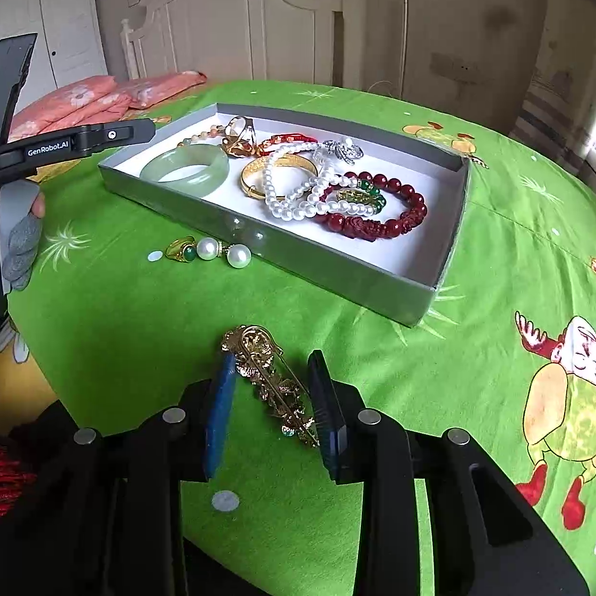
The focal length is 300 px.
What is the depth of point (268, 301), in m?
0.156
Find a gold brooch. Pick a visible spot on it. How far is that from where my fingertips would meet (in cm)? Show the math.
Where the fingertips would meet: at (273, 371), depth: about 12.9 cm
Gold brooch: at (254, 347), depth: about 12.9 cm
Ahead = object depth - fingertip depth = 12.9 - 12.9 = 0.0 cm
Right of the fingertips: about -0.8 cm
Down from the fingertips: about -1.1 cm
Straight-line distance = sqrt(ahead^2 + right^2 + down^2) = sqrt(0.0^2 + (-0.8)^2 + (-1.1)^2) = 1.4 cm
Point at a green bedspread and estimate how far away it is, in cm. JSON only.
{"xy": [120, 329], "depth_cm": 15.0}
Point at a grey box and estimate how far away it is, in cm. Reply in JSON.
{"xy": [401, 297], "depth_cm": 12.6}
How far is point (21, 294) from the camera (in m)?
0.176
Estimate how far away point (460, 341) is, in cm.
12.9
